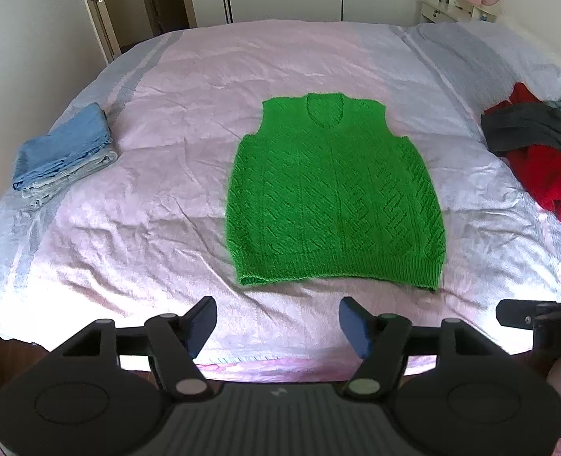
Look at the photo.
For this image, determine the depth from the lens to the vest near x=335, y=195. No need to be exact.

~51 centimetres.

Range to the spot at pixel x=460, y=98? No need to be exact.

~72 centimetres.

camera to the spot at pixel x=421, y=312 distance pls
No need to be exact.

~39 centimetres.

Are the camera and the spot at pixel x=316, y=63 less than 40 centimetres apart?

No.

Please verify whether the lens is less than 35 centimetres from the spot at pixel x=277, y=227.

No.

